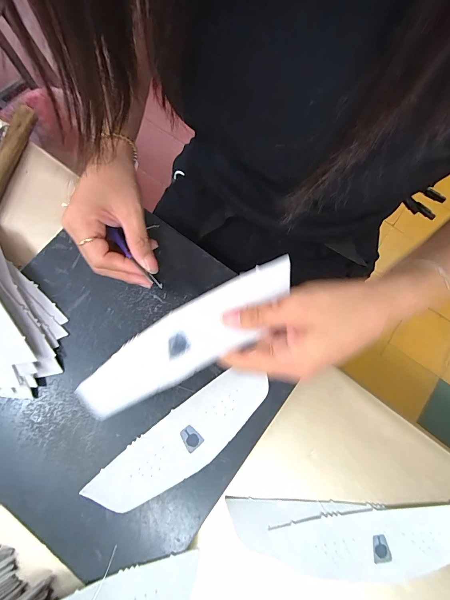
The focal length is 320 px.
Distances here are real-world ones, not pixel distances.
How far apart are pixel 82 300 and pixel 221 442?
0.656 feet

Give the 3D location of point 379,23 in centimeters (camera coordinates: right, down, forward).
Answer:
(7.2, -12.8, 14.9)

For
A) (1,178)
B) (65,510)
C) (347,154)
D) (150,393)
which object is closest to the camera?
(347,154)

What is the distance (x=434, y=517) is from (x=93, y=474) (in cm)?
32.4

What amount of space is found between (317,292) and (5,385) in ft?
0.955

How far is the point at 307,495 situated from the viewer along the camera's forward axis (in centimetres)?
31.5

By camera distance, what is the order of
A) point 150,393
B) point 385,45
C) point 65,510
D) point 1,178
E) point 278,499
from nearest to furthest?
point 385,45 < point 150,393 < point 65,510 < point 278,499 < point 1,178

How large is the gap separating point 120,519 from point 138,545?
2.7 centimetres

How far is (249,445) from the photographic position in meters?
0.305

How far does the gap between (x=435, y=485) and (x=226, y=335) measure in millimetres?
275

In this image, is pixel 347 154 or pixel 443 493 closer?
pixel 347 154

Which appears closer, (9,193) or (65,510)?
(65,510)

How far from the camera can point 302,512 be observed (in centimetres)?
30.9

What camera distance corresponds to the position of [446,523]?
1.012ft

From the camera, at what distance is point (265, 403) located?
0.314 metres

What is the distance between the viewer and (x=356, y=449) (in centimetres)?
32.5

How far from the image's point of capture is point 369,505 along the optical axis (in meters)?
0.313

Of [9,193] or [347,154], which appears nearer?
[347,154]

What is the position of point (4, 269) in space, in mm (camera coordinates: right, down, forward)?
(-221, -31, 323)

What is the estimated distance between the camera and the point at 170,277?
13.76 inches

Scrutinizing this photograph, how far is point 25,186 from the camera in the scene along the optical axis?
0.399m

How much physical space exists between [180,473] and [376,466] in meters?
0.194

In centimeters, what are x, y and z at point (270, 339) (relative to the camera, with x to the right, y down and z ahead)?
(3.4, 2.9, 23.8)
